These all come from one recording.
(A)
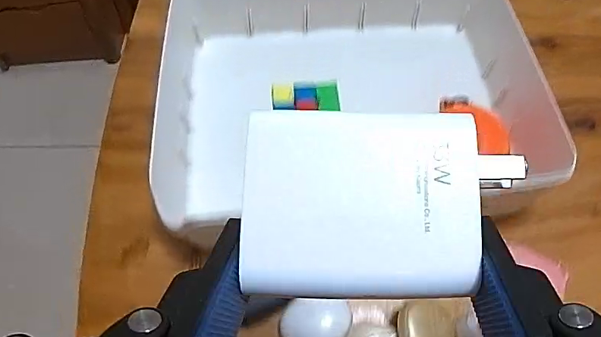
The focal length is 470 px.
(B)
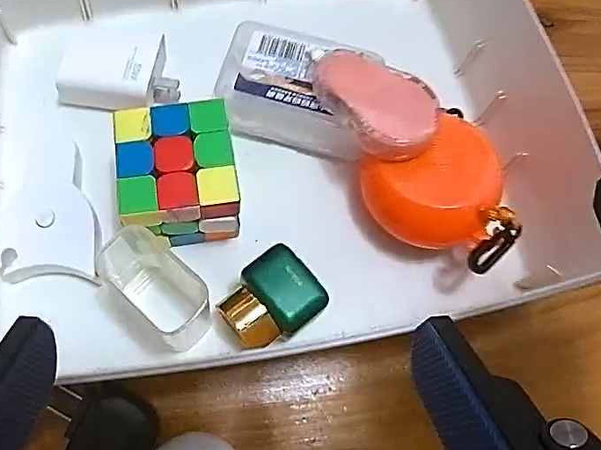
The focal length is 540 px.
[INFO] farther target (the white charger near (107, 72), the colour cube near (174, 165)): the white charger
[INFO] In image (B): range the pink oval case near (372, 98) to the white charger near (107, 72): 5.6 in
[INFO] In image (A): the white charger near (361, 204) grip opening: 2.1 in
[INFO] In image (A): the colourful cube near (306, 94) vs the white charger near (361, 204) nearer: the white charger
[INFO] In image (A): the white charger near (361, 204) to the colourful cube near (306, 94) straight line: 10.8 in
